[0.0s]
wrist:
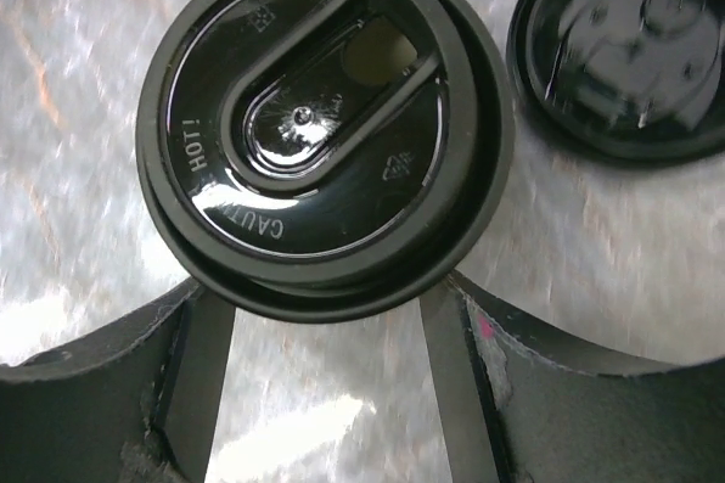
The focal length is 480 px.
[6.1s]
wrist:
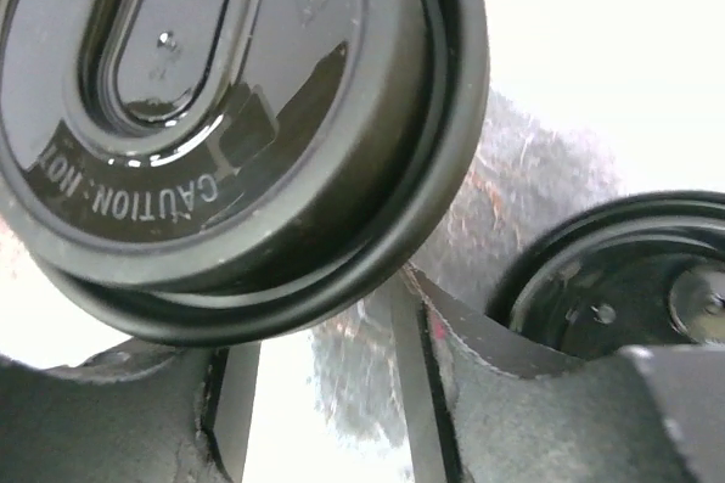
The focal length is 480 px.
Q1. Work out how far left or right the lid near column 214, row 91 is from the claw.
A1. left by 0.6 inches

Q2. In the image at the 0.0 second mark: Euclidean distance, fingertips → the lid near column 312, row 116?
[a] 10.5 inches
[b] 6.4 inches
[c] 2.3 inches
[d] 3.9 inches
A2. c

